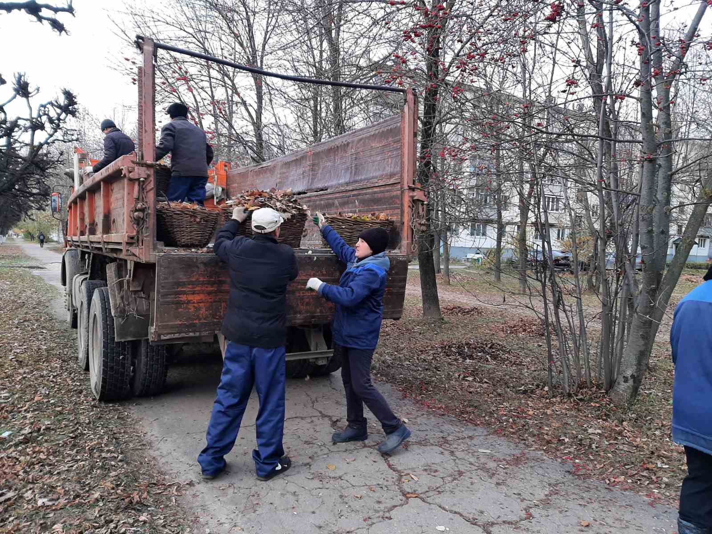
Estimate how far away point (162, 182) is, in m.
5.04
